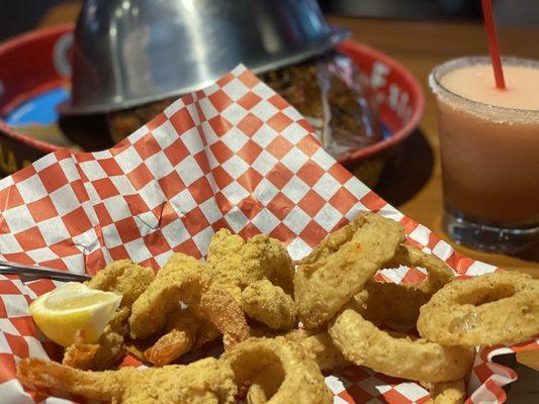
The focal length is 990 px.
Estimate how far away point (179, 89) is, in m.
0.759
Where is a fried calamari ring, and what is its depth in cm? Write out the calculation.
Position in the image: (397, 351)
Edges: (329, 331), (467, 372)
Span in the image = sqrt((467 - 329)**2 + (372 - 331)**2) = 144 px
Real span ~ 7.6 cm
Depth = focal length * real span / span in the image = 990 * 7.6 / 144 = 52.2 cm
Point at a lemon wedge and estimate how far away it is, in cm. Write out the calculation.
Position in the image: (74, 312)
Edges: (33, 318), (118, 305)
Span in the image = sqrt((118 - 33)**2 + (318 - 305)**2) = 86 px
Real span ~ 4.8 cm
Depth = focal length * real span / span in the image = 990 * 4.8 / 86 = 55.3 cm
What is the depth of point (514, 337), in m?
0.509
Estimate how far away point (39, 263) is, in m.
0.593
